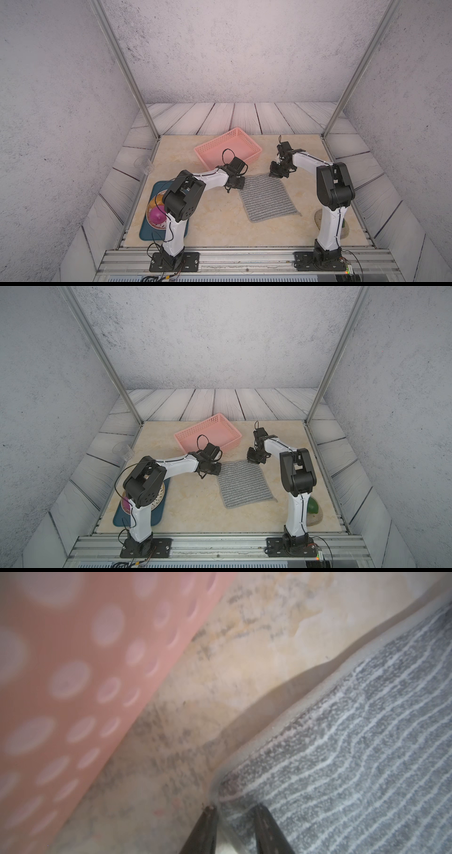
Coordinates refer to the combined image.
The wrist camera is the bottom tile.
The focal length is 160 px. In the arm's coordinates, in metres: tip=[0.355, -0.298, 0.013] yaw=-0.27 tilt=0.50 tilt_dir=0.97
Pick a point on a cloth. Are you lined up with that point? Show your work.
Cloth: pixel (367, 755)
Going straight down, the gripper lands at: (228, 805)
Gap right in the picture ≈ 0.086 m
Gap up in the picture ≈ 0.028 m
Picture right, in the arm's axes = (cos(yaw), sin(yaw)) = (cos(-0.27), sin(-0.27)) = (0.964, -0.267)
Picture up, in the arm's axes = (-sin(yaw), cos(yaw)) = (0.267, 0.964)
Move = gap right × picture right + gap up × picture up = 0.086 × (0.964, -0.267) + 0.028 × (0.267, 0.964) = (0.090, 0.004) m
Goal = tip + move = (0.355, -0.298) + (0.090, 0.004) = (0.445, -0.294) m
Distance to move = √(0.090² + 0.004²) = 0.090 m
Lined up (within 0.02 m)? 0.090 ≥ 0.02, so no
